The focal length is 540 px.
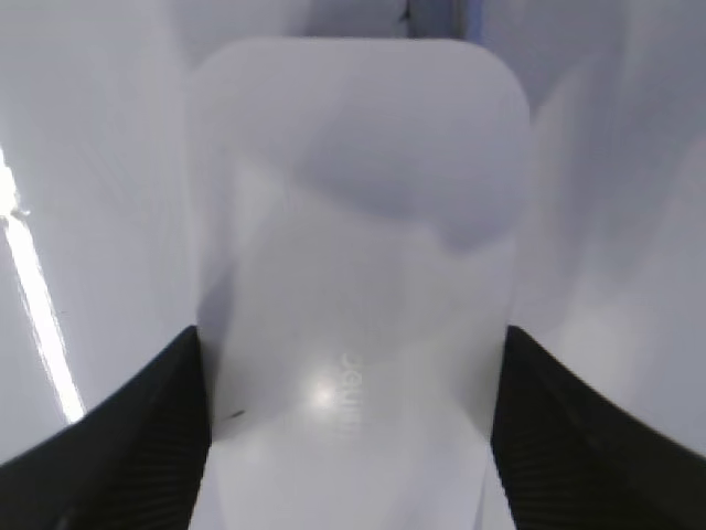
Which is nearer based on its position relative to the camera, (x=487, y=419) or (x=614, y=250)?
(x=487, y=419)

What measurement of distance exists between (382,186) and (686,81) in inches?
4.07

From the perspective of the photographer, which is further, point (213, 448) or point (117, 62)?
point (117, 62)

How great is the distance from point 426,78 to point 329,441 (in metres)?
0.075

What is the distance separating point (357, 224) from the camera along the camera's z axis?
98 mm

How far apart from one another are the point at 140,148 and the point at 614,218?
0.138 meters

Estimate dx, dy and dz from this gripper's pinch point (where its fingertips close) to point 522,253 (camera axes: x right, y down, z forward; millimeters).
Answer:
(53, -23, 46)

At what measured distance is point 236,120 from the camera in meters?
0.093

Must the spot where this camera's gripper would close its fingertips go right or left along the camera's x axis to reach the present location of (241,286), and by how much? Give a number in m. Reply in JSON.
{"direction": "left", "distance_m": 0.020}

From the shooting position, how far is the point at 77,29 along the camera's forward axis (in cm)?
13.5

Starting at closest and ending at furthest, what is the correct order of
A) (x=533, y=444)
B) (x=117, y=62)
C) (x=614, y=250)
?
(x=533, y=444) < (x=117, y=62) < (x=614, y=250)

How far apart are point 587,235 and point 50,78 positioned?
156 mm

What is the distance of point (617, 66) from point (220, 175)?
4.37 inches

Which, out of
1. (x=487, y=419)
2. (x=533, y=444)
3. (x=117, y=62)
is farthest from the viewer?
(x=117, y=62)

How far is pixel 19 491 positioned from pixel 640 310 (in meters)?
0.174

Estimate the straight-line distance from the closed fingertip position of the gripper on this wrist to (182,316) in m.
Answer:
0.072

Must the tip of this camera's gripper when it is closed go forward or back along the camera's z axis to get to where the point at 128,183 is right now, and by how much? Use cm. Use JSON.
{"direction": "forward", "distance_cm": 3.1}

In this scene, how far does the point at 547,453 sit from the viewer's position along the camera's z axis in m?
0.088

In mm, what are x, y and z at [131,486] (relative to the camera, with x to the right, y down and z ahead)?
(-30, 33, 74)

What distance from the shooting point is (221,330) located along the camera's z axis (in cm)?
10.5

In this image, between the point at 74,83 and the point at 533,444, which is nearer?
the point at 533,444

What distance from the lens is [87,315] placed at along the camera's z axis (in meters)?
0.170

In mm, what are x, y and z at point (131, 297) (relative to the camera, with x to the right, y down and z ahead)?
(-69, 16, 167)

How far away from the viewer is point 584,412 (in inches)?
3.27

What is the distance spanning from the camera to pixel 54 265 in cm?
16.3

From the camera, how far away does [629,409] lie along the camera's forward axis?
0.194 metres

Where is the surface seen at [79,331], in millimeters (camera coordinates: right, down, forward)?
(-87, 27, 172)
